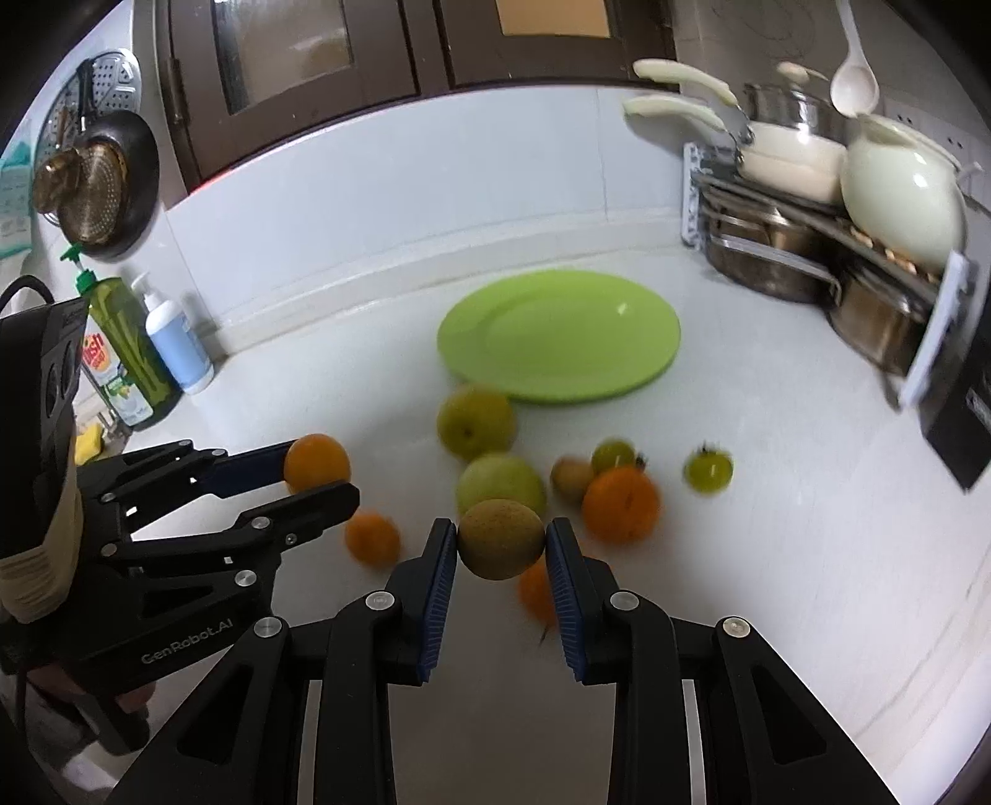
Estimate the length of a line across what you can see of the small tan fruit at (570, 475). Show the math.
Actual size ≈ 2.5 cm
Edge pixels: (560, 497), (579, 458)
Size in pixels = sqrt((579 - 560)^2 + (497 - 458)^2) = 43 px
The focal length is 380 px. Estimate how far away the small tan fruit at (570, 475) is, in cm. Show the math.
Depth = focal length * actual size / size in pixels = 380 * 2.5 / 43 = 22.1 cm
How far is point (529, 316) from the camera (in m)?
0.37
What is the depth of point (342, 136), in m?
0.33
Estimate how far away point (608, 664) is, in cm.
6.3
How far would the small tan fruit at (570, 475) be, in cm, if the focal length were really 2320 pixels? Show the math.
Depth = focal length * actual size / size in pixels = 2320 * 2.5 / 43 = 134.9 cm
